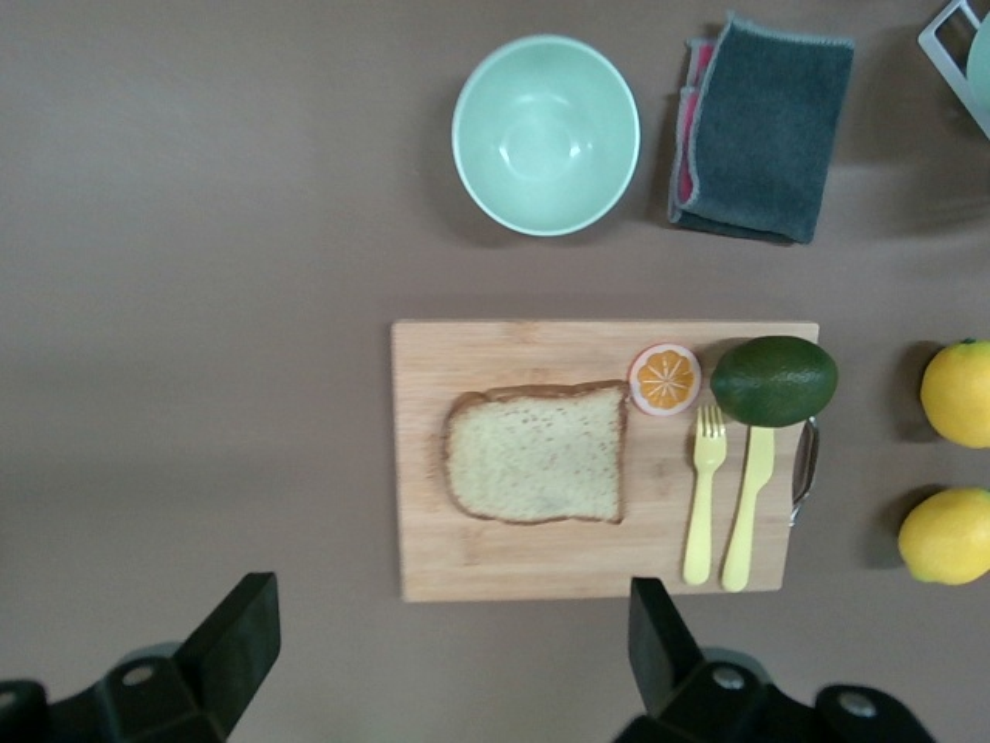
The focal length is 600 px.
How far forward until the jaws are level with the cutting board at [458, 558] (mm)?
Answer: About 322 mm
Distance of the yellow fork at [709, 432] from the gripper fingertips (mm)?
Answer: About 357 mm
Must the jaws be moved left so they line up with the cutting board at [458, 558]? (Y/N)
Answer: Y
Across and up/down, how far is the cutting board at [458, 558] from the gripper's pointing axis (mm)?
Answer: 20 mm left, 131 mm down
